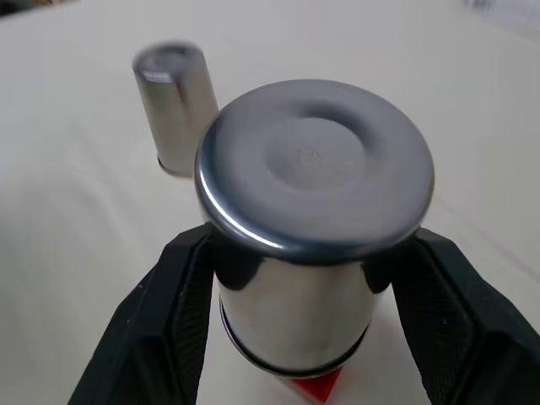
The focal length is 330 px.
Q: Give an estimate of the distance between the spot at column 369, row 315 and the spot at column 278, row 197.
[A] 13.5 cm
[B] 8.1 cm
[C] 22.4 cm
[D] 4.9 cm
A: [D]
Q: What's the length of the vector from the spot at column 300, row 213 to the spot at column 470, row 283?
[A] 3.6 cm
[B] 2.2 cm
[C] 1.3 cm
[D] 0.8 cm
A: [A]
Q: Not the pixel distance, the real one: how far is the spot at column 185, row 89 from the spot at column 167, row 261?
[A] 17.2 cm
[B] 34.0 cm
A: [A]
Q: As seen in the photo, which lies farther from the camera: the spot at column 278, row 197 or the spot at column 369, row 315?
[A] the spot at column 369, row 315
[B] the spot at column 278, row 197
A: [A]
Q: From this vantage point, how far off is the spot at column 280, row 257?
[A] 1.8 cm
[B] 3.3 cm
[C] 0.9 cm
[D] 6.3 cm
A: [D]
Q: Need depth of the spot at column 167, row 261 from the camera.
[A] 7.2 cm
[B] 11.6 cm
A: [A]
Q: Please identify which of the spot at column 185, row 89 and the spot at column 470, row 283 is nearest the camera.
[A] the spot at column 470, row 283
[B] the spot at column 185, row 89
A: [A]
Q: does the spot at column 300, row 213 exceed 8.7 cm in distance from the camera
[A] No
[B] Yes
A: [A]
